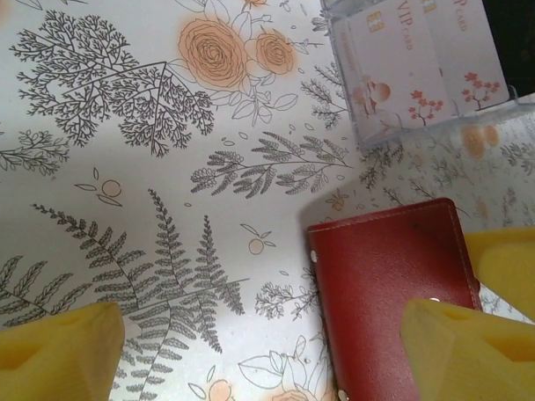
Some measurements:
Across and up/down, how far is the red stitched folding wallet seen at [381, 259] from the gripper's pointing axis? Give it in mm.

Right by 61 millimeters, down by 34 millimeters.

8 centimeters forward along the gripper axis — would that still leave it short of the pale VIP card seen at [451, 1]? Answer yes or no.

Yes.

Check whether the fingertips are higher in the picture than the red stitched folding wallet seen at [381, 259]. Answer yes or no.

No.

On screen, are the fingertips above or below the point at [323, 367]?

Above.

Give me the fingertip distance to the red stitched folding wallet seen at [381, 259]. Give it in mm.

98 millimeters.

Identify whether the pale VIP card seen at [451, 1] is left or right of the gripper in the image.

Right.

